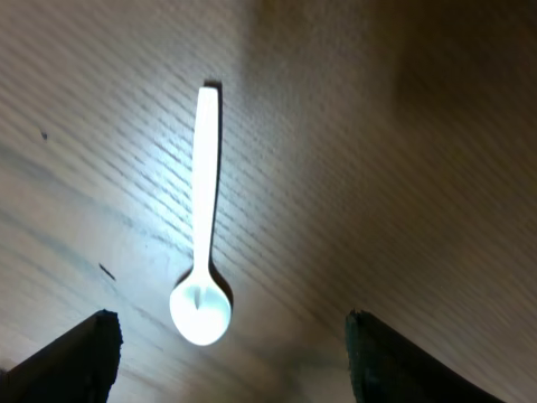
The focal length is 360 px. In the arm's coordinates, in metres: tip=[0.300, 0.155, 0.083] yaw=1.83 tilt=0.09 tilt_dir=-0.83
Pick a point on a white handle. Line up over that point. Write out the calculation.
White handle: pixel (205, 167)
Spot straight below the gripper: (242, 178)
Error right in the image ≈ -0.018 m
Error up in the image ≈ 0.007 m
Image right, in the arm's axes = (cos(yaw), sin(yaw)) = (cos(1.83), sin(1.83)) = (-0.256, 0.967)
Image up, in the arm's axes = (-sin(yaw), cos(yaw)) = (-0.967, -0.256)
Move = error right × image right + error up × image up = -0.018 × (-0.256, 0.967) + 0.007 × (-0.967, -0.256) = (-0.002, -0.019) m
Goal = tip + move = (0.300, 0.155) + (-0.002, -0.019) = (0.298, 0.136) m
Length of the move = √((-0.002)² + (-0.019)²) = 0.019 m
Already lined up (within 0.02 m)? 0.019 < 0.02, so yes
